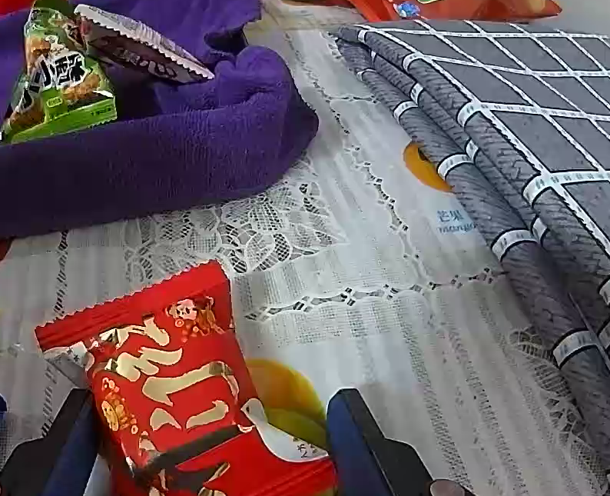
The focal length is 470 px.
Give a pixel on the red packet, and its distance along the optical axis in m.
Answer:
(196, 409), 0.099 m

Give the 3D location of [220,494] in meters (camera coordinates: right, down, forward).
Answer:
(-0.017, 0.053, 0.092)

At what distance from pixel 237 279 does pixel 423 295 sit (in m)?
0.06

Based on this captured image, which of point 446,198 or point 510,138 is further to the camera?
point 446,198

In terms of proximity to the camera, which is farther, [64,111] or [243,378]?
[64,111]

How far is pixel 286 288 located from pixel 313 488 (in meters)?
0.07

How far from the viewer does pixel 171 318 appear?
0.378 feet

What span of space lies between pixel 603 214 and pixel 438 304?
6.7cm

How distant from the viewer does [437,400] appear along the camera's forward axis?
12.5 cm

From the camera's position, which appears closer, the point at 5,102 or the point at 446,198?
the point at 446,198

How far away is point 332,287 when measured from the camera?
0.15m

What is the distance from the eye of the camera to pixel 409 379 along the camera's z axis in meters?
0.13

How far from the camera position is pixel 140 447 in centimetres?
9.1

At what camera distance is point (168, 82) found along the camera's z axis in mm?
219

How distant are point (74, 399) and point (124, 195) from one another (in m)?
0.08

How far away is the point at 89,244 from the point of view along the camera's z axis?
158 millimetres

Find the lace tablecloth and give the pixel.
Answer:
(357, 248)

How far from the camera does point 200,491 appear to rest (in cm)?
9.1

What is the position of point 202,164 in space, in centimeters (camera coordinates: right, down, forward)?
(-3.5, -2.9, 16.0)
